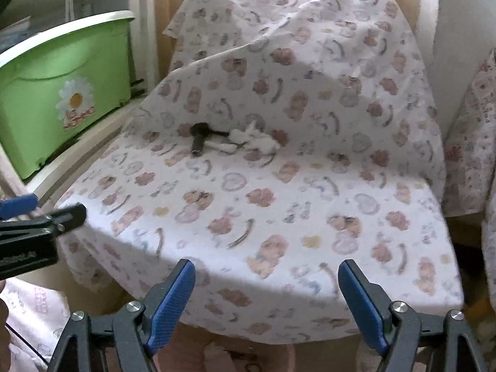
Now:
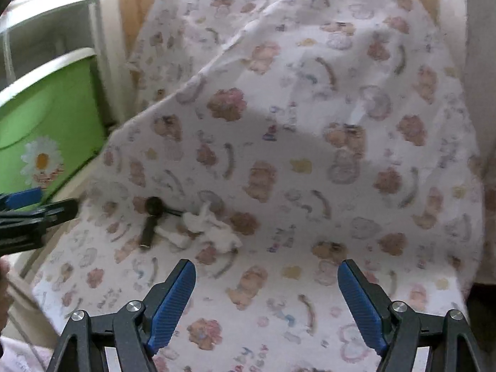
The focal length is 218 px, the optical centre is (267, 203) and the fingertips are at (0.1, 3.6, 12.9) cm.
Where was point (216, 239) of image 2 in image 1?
[260, 145]
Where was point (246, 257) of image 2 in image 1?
[282, 157]
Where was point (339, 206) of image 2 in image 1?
[345, 124]
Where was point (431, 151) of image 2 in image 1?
[401, 99]
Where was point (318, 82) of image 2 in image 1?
[334, 53]
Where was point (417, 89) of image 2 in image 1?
[392, 64]
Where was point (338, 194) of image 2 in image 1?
[345, 116]
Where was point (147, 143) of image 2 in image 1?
[213, 76]
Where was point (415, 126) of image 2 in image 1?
[390, 84]
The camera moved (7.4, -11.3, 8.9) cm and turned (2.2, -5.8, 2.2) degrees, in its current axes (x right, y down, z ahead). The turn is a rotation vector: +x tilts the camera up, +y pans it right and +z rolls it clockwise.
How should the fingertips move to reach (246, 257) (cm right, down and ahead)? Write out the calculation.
Match in image 1: (282, 157)
Lens distortion: small
Corrected for the turn = (282, 157) rotated by (-2.2, 5.8, -2.2) degrees = (303, 164)
Disparity in y = 164 - 257 = -93 px
Pixels from centre = 164 - 203 = -39 px
Depth = (focal length * move down - pixels from centre * move ahead) / disparity = (218 * (-11.3) - (-39) * 8.9) / (-93) = (-2463.4 - (-347.1)) / (-93) = -2116.3 / (-93) = 22.8 cm
Right of the camera = (x - centre x) * depth / focal length = (246 - 267) * 22.8 / 218 = -2.2 cm
Down from the camera = (y - centre y) * depth / focal length = (257 - 203) * 22.8 / 218 = 5.6 cm
From the fingertips = (right, down, depth) - fingertips = (-2.2, 5.6, 22.8) - (0.1, 3.6, 12.9) = (-2.3, 2.0, 9.9) cm
Between the fingers? no
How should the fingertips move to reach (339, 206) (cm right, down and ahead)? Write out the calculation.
Match in image 1: (345, 124)
Lens distortion: too large to triangulate
Depth by eye ≈ 19.3 cm
Right of the camera ≈ 6.6 cm
Down from the camera ≈ 0.3 cm
From the fingertips = (right, down, depth) - fingertips = (6.6, 0.3, 19.3) - (0.1, 3.6, 12.9) = (6.5, -3.3, 6.4) cm
Between the fingers? no
